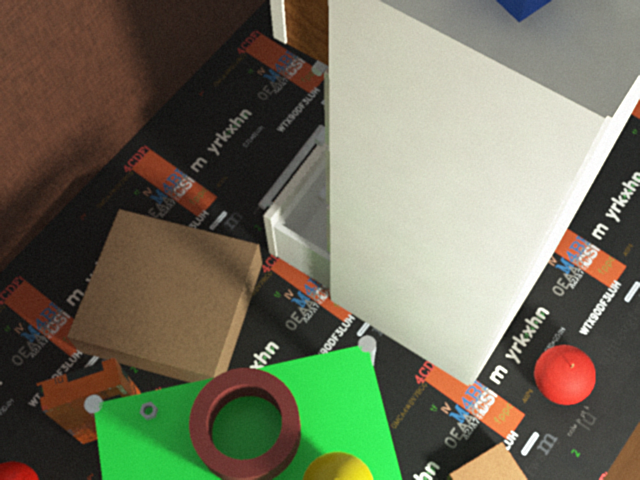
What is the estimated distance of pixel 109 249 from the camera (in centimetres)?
123.0

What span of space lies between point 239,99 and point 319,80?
127 mm

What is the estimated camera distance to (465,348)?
110.7 cm

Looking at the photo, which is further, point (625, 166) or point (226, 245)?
point (625, 166)

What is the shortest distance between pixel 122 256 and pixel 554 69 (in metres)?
0.75

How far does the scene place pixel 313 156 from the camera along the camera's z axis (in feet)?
3.97

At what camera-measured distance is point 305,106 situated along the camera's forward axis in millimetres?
1397

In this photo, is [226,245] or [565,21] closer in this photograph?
[565,21]

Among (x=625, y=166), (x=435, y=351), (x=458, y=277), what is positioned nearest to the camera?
(x=458, y=277)

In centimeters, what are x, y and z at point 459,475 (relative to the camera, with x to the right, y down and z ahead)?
(17.4, 29.3, 114.0)

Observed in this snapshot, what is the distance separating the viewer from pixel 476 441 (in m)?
1.19

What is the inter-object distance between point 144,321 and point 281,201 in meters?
0.24

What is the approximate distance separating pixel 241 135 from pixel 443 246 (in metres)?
0.55

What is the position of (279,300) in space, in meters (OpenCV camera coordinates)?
(-0.056, 0.084, 1.269)

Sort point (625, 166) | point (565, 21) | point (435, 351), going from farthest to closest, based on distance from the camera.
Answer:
point (625, 166) > point (435, 351) > point (565, 21)

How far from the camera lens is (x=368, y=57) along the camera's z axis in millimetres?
711

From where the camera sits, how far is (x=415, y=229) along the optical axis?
0.92 m

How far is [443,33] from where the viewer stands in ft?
2.07

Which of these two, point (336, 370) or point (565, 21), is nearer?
point (565, 21)

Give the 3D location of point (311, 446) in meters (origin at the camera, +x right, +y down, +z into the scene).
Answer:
(-0.009, 0.215, 0.952)

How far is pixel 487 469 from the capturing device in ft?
3.75

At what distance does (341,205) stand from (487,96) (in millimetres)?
339

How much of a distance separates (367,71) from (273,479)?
44.2cm
